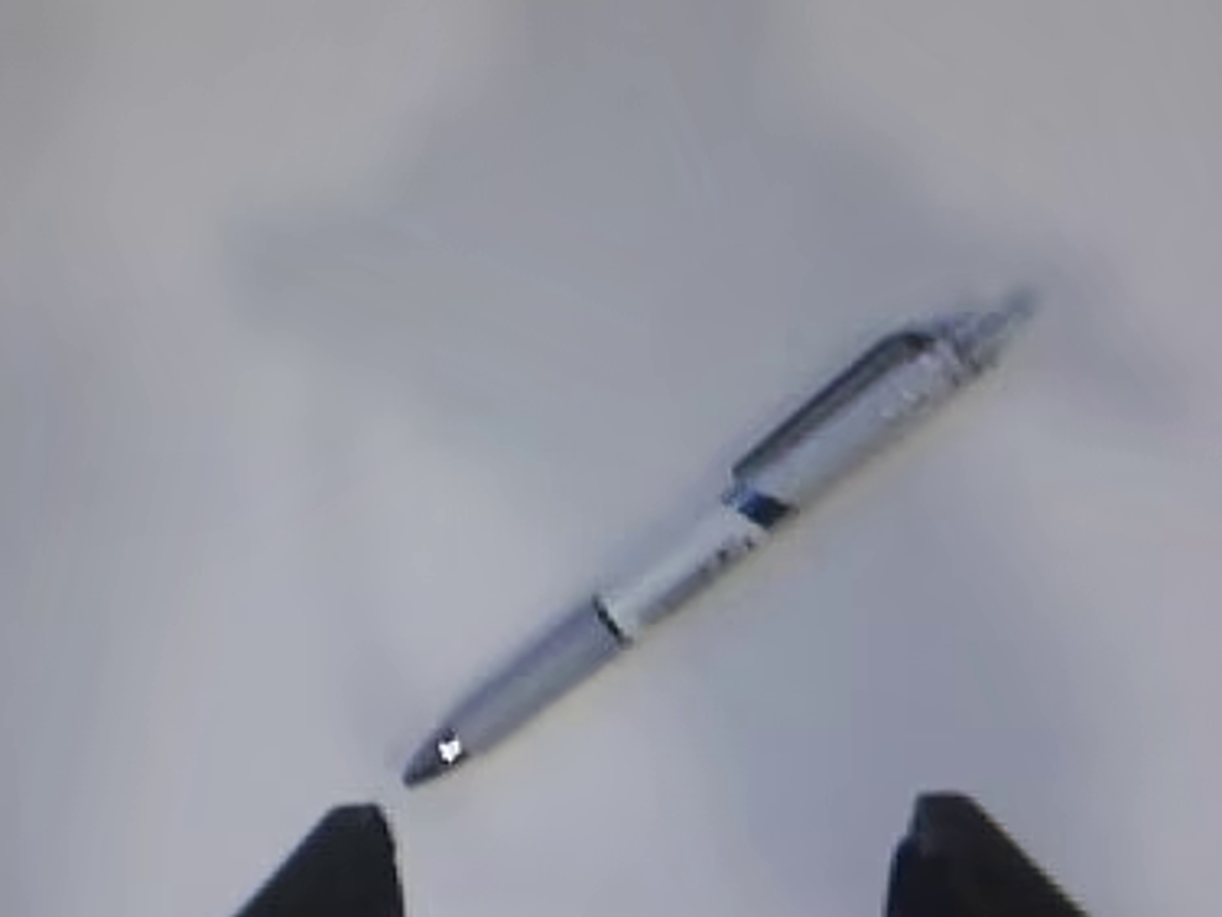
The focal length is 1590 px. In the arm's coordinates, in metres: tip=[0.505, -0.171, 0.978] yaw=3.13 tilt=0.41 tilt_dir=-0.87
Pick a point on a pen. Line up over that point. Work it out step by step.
Pen: pixel (908, 375)
Spot straight below the gripper: (891, 528)
Error right in the image ≈ 0.003 m
Error up in the image ≈ 0.029 m
Image right, in the arm's axes = (cos(yaw), sin(yaw)) = (cos(3.13), sin(3.13)) = (-1.000, 0.012)
Image up, in the arm's axes = (-sin(yaw), cos(yaw)) = (-0.012, -1.000)
Move = error right · image right + error up · image up = 0.003 · (-1.000, 0.012) + 0.029 · (-0.012, -1.000) = (-0.003, -0.029) m
Target = tip + move = (0.505, -0.171) + (-0.003, -0.029) = (0.502, -0.200) m
Length of the move = √((-0.003)² + (-0.029)²) = 0.029 m
Lined up before moving (within 0.02 m)? 0.029 ≥ 0.02, so no
